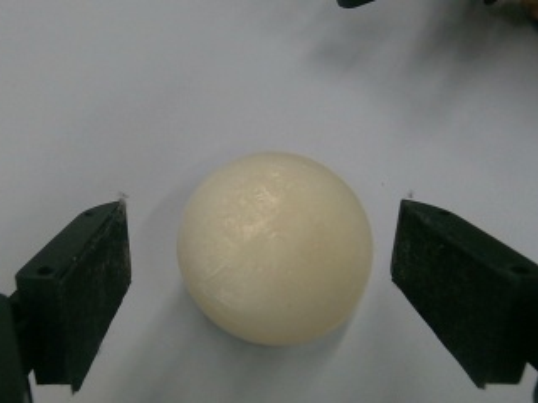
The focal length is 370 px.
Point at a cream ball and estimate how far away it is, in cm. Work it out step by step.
Location: (276, 247)
Edges: (177, 249), (372, 249)
Size in pixels = 372 - 177 = 195 px
Actual size ≈ 6.1 cm
Distance = focal length × actual size / size in pixels = 370 × 6.1 / 195 = 11.6 cm
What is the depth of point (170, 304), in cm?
14.1
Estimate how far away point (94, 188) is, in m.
0.164
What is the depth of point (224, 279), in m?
0.110
